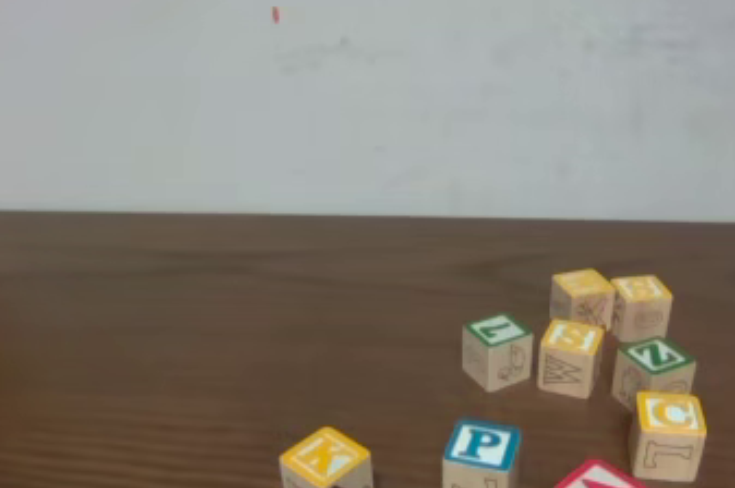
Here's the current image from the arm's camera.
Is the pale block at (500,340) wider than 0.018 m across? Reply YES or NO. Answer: YES
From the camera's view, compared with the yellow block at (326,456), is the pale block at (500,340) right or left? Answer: right
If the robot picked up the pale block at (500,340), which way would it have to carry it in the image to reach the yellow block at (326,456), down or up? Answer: down
